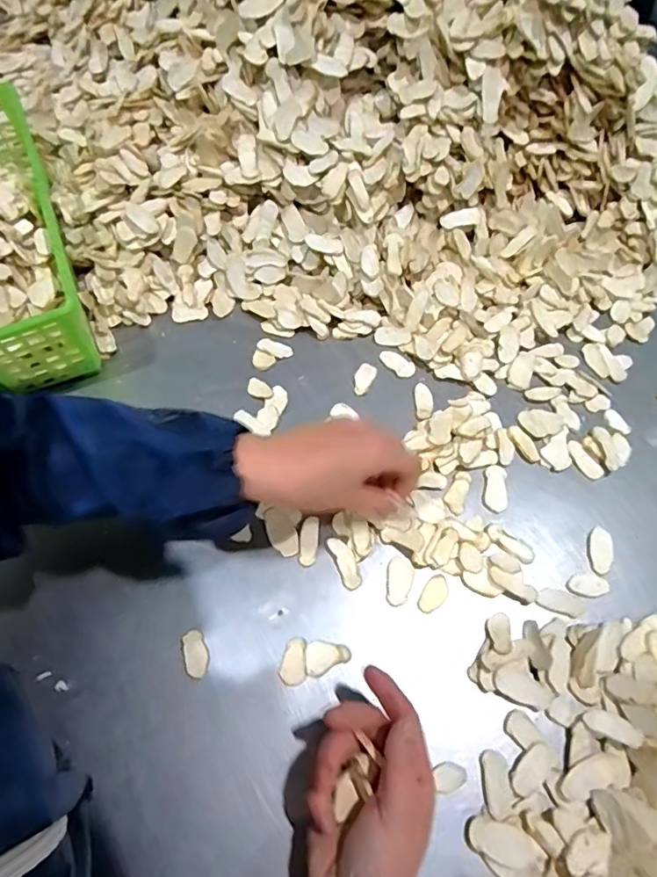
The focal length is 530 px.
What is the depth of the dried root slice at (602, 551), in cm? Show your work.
Edge pixels: (600, 527), (600, 576)
Real size ≈ 4.2 cm
Apparent size = 576 - 527 = 49 px
Depth = focal length · real size / apparent size = 530 · 4.2 / 49 = 45.4 cm
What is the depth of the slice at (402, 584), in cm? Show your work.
Edge pixels: (403, 556), (394, 606)
Real size ≈ 4.1 cm
Apparent size = √((403 - 394)² + (606 - 556)²) = 51 px
Depth = focal length · real size / apparent size = 530 · 4.1 / 51 = 42.6 cm
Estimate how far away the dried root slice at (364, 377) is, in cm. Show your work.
Edge pixels: (372, 365), (355, 394)
Real size ≈ 3.4 cm
Apparent size = √((372 - 355)² + (394 - 365)²) = 34 px
Depth = focal length · real size / apparent size = 530 · 3.4 / 34 = 53.0 cm
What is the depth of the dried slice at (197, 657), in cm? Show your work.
Edge pixels: (191, 630), (199, 679)
Real size ≈ 3.8 cm
Apparent size = √((199 - 191)² + (679 - 630)²) = 50 px
Depth = focal length · real size / apparent size = 530 · 3.8 / 50 = 40.3 cm
